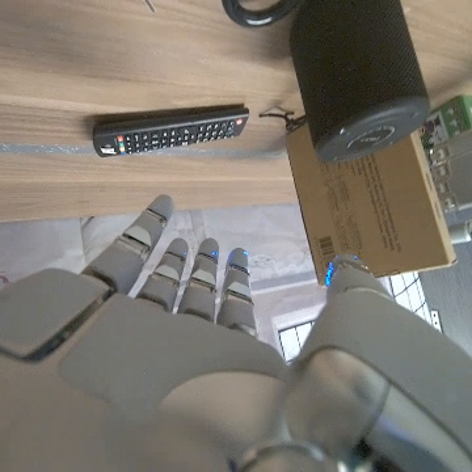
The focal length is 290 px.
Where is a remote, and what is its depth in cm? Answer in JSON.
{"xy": [172, 131], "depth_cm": 31.0}
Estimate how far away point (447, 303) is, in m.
1.917
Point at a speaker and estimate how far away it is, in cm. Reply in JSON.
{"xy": [355, 72], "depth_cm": 19.7}
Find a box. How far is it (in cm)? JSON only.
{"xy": [375, 203], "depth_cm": 33.8}
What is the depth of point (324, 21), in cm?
20.6
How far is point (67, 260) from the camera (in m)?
0.548
